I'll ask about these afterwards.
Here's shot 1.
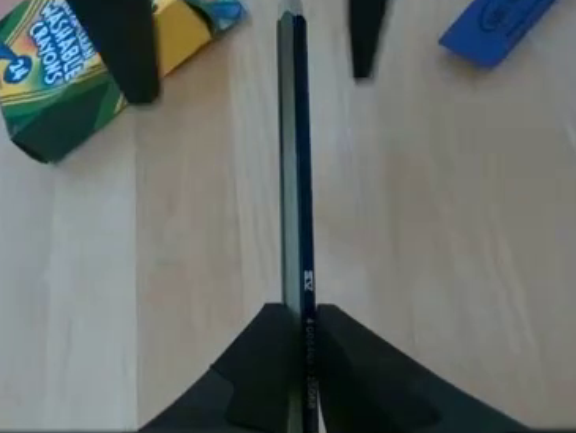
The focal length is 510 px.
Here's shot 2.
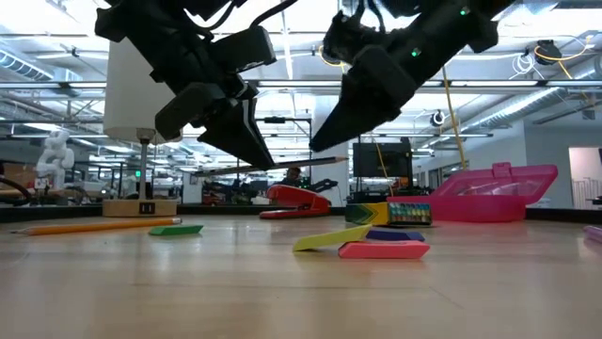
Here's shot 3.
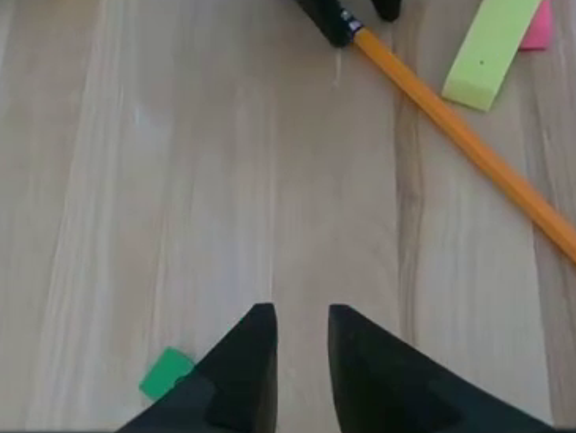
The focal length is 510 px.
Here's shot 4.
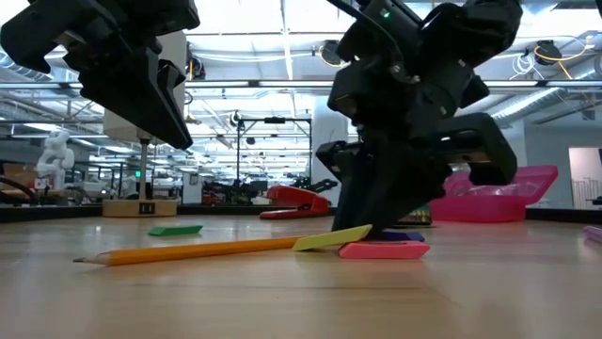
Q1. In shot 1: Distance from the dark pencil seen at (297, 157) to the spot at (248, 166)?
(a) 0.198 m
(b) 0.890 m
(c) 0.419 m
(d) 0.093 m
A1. d

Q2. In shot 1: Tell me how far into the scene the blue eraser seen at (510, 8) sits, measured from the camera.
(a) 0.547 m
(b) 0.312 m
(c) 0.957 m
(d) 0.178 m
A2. d

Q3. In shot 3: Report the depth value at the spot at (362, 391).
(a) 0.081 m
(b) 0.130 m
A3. a

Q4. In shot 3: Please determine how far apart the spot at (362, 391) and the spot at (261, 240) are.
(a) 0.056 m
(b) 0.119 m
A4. b

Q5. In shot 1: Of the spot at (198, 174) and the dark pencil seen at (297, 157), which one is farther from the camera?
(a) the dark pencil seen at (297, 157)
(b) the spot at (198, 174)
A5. b

